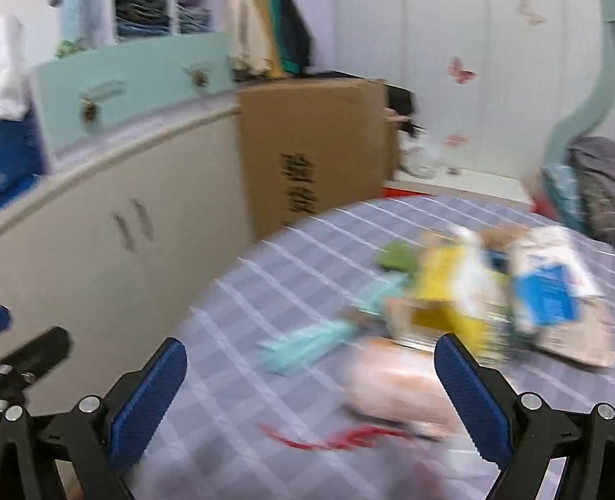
Q1. what depth is the bed at (309,494) at
Give it in metres. Roughly is fine.
A1. From the viewpoint of this photo, the bed at (309,494) is 0.14 meters away.

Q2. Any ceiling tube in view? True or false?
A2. false

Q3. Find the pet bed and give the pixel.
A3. I can't see the pet bed here.

